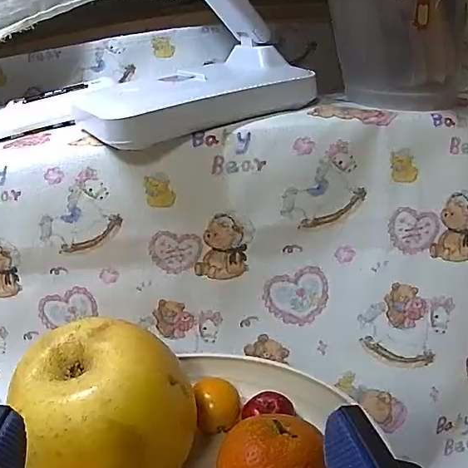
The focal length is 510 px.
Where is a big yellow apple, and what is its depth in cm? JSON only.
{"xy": [104, 397], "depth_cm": 19.5}
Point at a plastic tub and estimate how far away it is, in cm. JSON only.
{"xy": [395, 36], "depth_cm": 23.6}
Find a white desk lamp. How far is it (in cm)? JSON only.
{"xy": [257, 82], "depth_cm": 25.7}
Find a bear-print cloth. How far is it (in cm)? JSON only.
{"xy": [423, 262], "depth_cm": 25.2}
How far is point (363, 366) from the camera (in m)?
0.265
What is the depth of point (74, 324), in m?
0.227
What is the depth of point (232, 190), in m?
0.261
